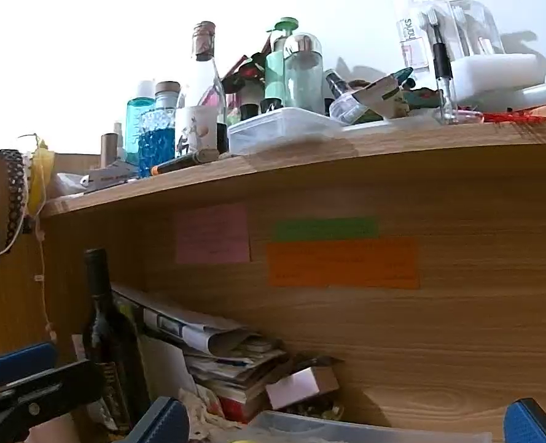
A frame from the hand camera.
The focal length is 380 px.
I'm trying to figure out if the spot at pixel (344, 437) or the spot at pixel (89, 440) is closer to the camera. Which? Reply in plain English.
Closer: the spot at pixel (344, 437)
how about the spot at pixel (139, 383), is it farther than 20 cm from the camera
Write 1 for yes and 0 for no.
1
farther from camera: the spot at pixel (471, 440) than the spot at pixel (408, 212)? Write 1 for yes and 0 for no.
0
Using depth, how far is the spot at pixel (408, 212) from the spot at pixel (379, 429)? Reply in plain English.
Approximately 25.5 cm.
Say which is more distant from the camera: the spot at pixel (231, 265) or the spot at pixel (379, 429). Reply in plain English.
That would be the spot at pixel (231, 265).
